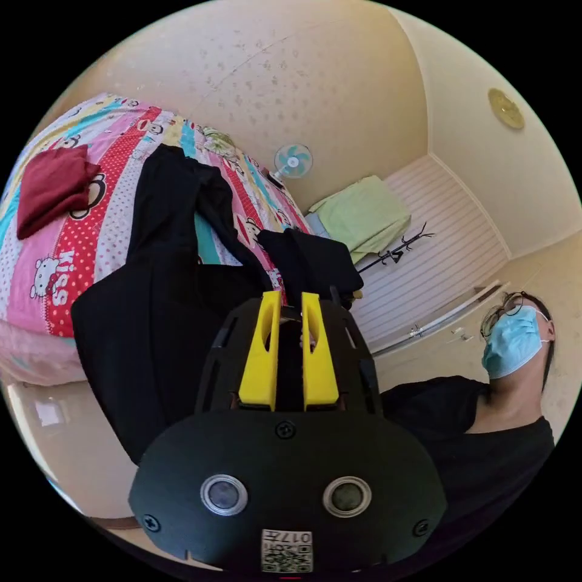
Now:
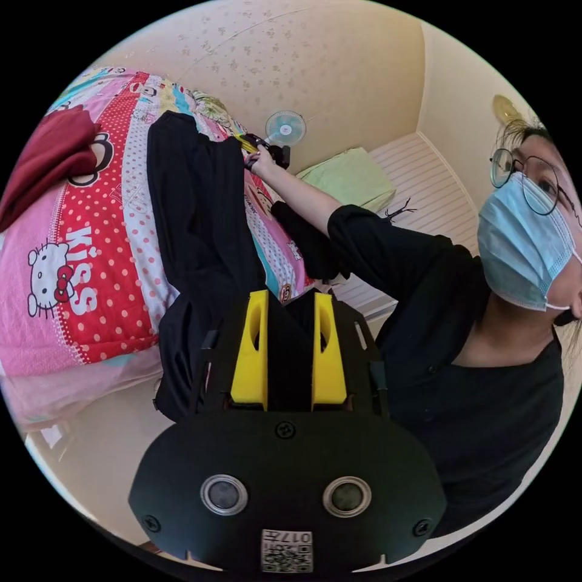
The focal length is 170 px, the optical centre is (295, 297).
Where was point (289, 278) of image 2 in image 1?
hidden
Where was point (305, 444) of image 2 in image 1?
on the gripper
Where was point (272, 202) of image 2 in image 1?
[265, 227]
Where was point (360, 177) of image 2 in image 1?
[374, 206]
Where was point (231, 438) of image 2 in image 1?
on the gripper
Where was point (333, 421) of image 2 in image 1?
on the gripper
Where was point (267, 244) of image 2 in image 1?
hidden
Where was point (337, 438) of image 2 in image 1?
on the gripper
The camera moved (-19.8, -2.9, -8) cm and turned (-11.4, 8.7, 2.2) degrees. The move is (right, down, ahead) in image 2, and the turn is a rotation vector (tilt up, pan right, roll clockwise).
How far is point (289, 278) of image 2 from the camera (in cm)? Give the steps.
Same point in image 1: hidden, so can't triangulate
Depth by eye ≈ 66.6 cm
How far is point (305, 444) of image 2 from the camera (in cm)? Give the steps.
Same point in image 1: it moves with the camera, so can't triangulate
Depth by eye ≈ 4.2 cm
